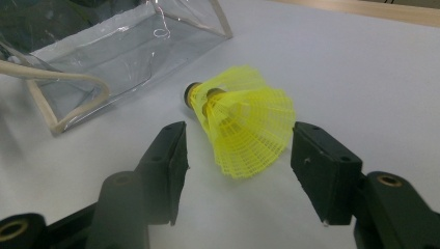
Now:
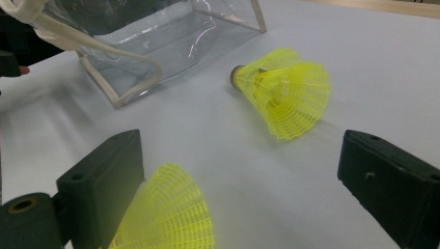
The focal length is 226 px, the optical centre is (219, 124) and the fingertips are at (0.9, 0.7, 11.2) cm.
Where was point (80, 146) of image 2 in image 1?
[3, 188]
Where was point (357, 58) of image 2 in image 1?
[328, 70]
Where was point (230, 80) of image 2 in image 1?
[185, 100]
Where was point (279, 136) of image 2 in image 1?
[236, 174]
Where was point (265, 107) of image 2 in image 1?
[220, 135]
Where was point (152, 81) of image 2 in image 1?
[97, 101]
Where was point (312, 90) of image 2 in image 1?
[275, 116]
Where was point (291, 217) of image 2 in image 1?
out of view
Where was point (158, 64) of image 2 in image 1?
[102, 82]
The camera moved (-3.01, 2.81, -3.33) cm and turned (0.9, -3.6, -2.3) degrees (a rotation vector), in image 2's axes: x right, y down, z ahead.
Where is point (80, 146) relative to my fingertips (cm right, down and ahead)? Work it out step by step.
In image 1: (3, 188)
Lens distortion: small
Corrected for the turn = (3, 188) rotated by (-0.9, 3.6, 2.3) degrees = (26, 180)
Shift in x = 26 - 80 = -54 px
Pixels from centre = 26 - 219 = -193 px
Depth = (focal length * move right - pixels from centre * move ahead) / shift = (226 * (-3.01) - (-193) * (-3.33)) / (-54) = (-680.26 - 642.69) / (-54) = -1322.95 / (-54) = 24.5 cm
Right of the camera: about -15.3 cm
Down from the camera: about 2.5 cm
From the fingertips = (right, down, depth) - fingertips = (-15.3, 2.5, 24.5) - (0.9, 0.7, 11.2) = (-16.2, 1.8, 13.3) cm
Between the fingers? no
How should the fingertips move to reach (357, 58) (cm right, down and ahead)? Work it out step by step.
In image 1: (328, 70)
Lens distortion: small
Corrected for the turn = (328, 70) rotated by (-0.9, 3.6, 2.3) degrees = (348, 77)
Shift in y = 77 - 58 = 19 px
Pixels from centre = 77 - 124 = -47 px
Depth = (focal length * move down - pixels from centre * move ahead) / shift = (226 * 2.81 - (-47) * (-3.33)) / 19 = (635.06 - 156.51) / 19 = 478.55 / 19 = 25.2 cm
Right of the camera = (x - centre x) * depth / focal length = (357 - 219) * 25.2 / 226 = 15.4 cm
Down from the camera = (y - centre y) * depth / focal length = (58 - 124) * 25.2 / 226 = -7.4 cm
From the fingertips = (right, down, depth) - fingertips = (15.4, -7.4, 25.2) - (0.9, 0.7, 11.2) = (14.5, -8.1, 14.0) cm
Between the fingers? no
